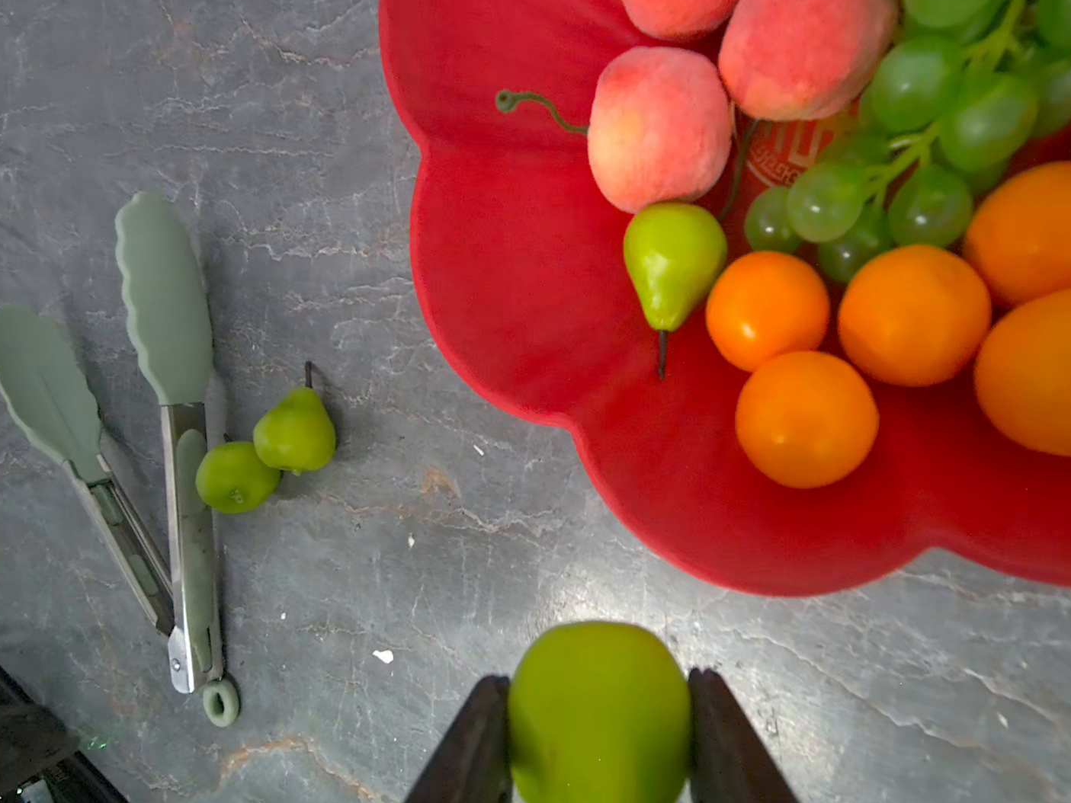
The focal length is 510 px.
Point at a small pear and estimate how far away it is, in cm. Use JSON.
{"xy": [672, 260], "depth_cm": 14.6}
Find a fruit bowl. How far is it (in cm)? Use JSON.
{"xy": [514, 268], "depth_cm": 16.0}
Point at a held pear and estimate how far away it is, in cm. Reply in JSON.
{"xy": [598, 750], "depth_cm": 7.5}
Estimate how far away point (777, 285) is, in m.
0.137
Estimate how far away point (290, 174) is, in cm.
23.9
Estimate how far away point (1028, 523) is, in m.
0.106
